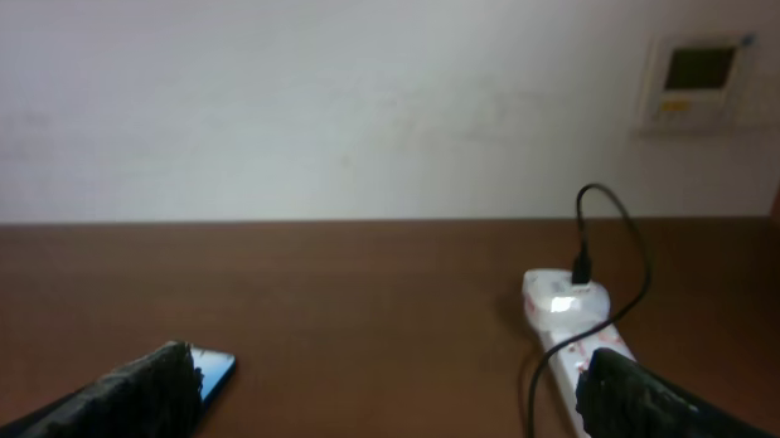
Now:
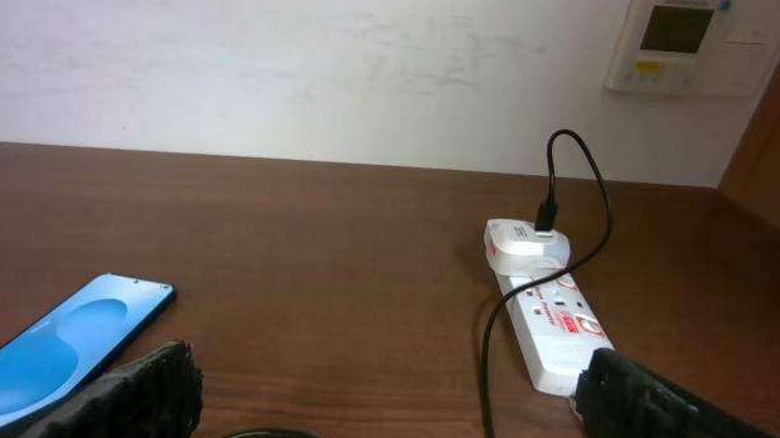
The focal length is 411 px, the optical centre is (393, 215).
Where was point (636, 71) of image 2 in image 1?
[664, 111]
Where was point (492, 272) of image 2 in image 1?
[532, 328]
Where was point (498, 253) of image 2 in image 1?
[536, 310]
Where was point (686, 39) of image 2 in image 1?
[710, 77]
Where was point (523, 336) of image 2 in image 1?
[567, 394]
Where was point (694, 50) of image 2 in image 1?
[721, 86]
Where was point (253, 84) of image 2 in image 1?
[296, 156]
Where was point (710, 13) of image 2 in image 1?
[731, 50]
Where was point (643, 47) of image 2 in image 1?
[667, 88]
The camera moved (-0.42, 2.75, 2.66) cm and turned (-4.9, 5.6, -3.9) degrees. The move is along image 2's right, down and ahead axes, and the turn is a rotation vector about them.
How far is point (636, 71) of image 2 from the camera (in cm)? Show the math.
Match in image 1: (664, 111)
Lens distortion: small
With the camera's turn undone = (664, 111) rotated by (4.9, -5.6, 3.9) degrees = (622, 97)
Parallax in y = 97 - 71 = 26 px
Pixels from centre = 97 - 215 = -118 px
Depth = (focal length × move down - pixels from centre × move ahead) / parallax = (411 × 2.75 - (-118) × 2.66) / 26 = (1130.25 - (-313.88)) / 26 = 1444.13 / 26 = 55.5 cm
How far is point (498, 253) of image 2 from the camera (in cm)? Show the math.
Match in image 1: (536, 310)
Lens distortion: small
With the camera's turn undone = (536, 310) rotated by (4.9, -5.6, 3.9) degrees = (485, 279)
Parallax in y = 279 - 253 = 26 px
Pixels from centre = 279 - 215 = 64 px
Depth = (focal length × move down - pixels from centre × move ahead) / parallax = (411 × 2.75 - 64 × 2.66) / 26 = (1130.25 - 170.24) / 26 = 960.01 / 26 = 36.9 cm
